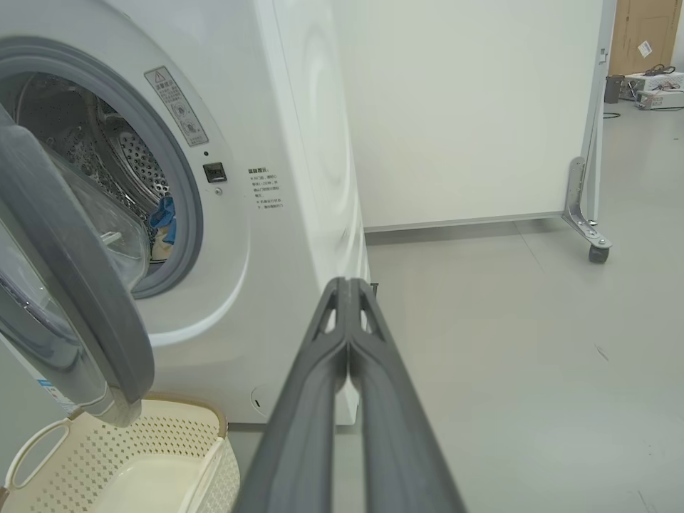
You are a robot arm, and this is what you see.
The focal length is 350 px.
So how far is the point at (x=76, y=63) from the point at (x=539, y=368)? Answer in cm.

82.5 centimeters

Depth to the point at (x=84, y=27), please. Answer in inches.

12.1 inches

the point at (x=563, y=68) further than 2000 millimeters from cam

No

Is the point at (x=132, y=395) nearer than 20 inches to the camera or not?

Yes

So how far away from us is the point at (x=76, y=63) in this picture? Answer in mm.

322 millimeters

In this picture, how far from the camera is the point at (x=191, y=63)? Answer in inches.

12.5 inches

